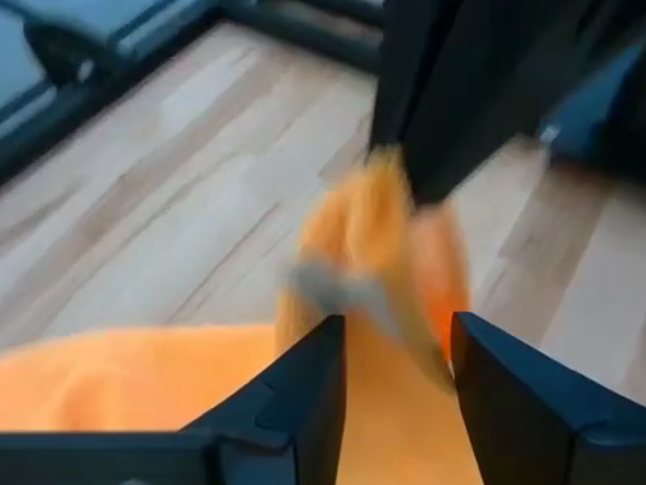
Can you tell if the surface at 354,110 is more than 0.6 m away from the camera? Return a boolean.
False
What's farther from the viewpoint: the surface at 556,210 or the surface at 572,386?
The surface at 556,210.
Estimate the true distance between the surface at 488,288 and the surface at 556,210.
~0.076 m.
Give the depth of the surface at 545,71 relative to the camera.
~0.067 m.
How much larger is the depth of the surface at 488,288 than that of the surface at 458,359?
~0.178 m.
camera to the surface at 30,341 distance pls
~0.283 m.
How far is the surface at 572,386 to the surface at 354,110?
~0.324 m.
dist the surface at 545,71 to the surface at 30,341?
~0.303 m.
